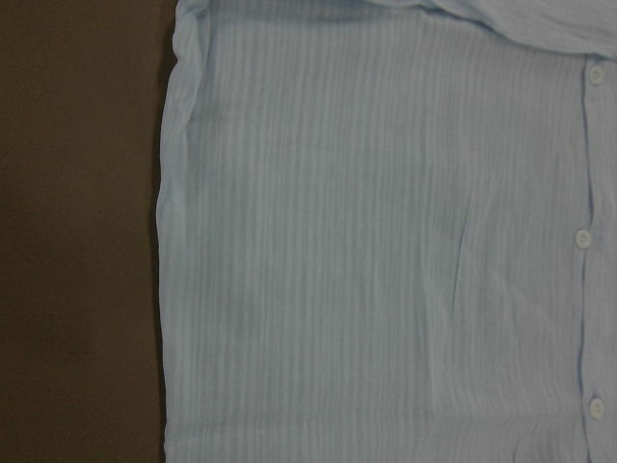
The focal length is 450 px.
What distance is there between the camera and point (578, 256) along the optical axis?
288 millimetres

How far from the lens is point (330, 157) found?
0.24 m

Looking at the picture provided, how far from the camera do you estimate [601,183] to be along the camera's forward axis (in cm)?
29.3

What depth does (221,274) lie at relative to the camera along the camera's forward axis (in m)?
0.23

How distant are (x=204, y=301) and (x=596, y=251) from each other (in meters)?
0.25

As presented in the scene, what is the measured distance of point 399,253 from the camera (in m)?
0.25

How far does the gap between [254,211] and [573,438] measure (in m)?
0.24

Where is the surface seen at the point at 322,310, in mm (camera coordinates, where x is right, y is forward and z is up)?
(7, 240, -41)

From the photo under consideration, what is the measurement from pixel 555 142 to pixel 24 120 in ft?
0.98

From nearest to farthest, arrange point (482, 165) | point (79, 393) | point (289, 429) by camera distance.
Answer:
point (79, 393), point (289, 429), point (482, 165)

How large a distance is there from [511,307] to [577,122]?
0.13m

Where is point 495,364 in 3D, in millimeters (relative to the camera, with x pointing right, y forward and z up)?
(111, 268, -78)

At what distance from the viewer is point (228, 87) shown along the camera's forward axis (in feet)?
0.75

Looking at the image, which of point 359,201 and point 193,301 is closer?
point 193,301

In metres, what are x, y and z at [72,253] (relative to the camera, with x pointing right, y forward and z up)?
(-0.110, 0.208, -0.009)

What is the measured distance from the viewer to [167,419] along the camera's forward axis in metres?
0.22

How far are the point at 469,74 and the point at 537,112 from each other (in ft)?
0.17

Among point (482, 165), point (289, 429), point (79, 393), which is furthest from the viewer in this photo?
point (482, 165)

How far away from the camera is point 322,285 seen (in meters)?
0.24

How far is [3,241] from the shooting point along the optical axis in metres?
0.20

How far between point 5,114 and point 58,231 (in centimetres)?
5.8

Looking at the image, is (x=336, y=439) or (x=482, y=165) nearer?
(x=336, y=439)
